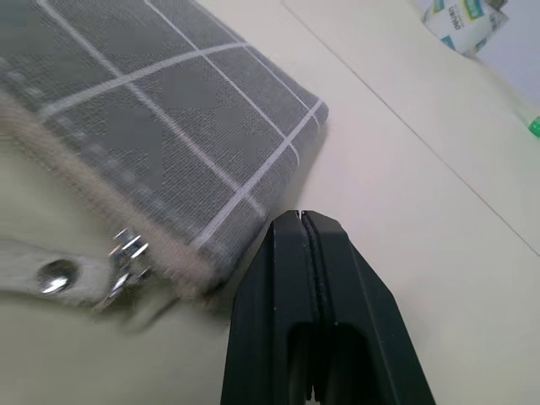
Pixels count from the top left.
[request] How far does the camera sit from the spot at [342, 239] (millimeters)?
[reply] 72 mm.
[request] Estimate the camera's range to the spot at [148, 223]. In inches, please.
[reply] 2.9 in.
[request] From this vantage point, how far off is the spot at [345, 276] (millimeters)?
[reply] 64 mm.
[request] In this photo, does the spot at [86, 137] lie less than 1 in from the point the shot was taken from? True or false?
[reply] False.
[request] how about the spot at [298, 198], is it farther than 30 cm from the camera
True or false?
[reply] False.
